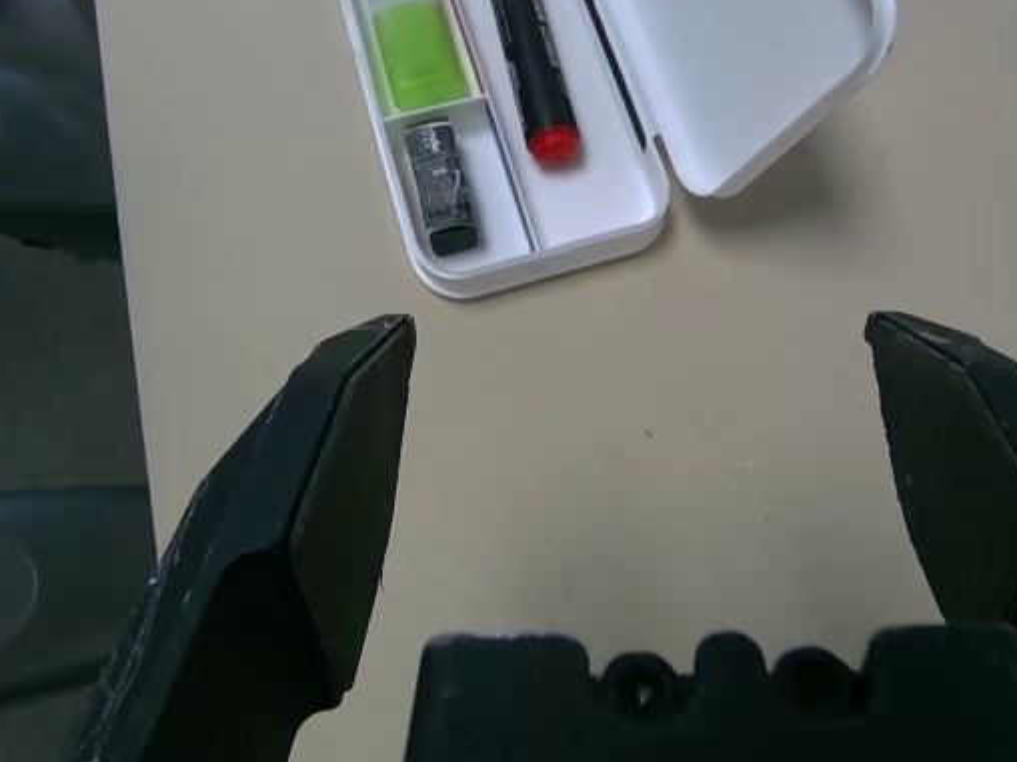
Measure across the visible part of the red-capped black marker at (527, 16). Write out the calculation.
True size ≈ 1.7 cm
Edges: (499, 24), (546, 12)
Size in pixels = √((546 − 499)² + (24 − 12)²) = 49 px
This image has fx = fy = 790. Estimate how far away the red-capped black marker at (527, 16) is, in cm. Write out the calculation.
Depth = focal length × true size ÷ size in pixels = 790 × 1.7 ÷ 49 = 27.4 cm
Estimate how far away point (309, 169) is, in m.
0.256
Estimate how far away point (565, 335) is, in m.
0.242
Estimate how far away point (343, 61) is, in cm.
27.2
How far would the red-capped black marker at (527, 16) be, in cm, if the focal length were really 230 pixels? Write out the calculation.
Depth = focal length × true size ÷ size in pixels = 230 × 1.7 ÷ 49 = 8.0 cm
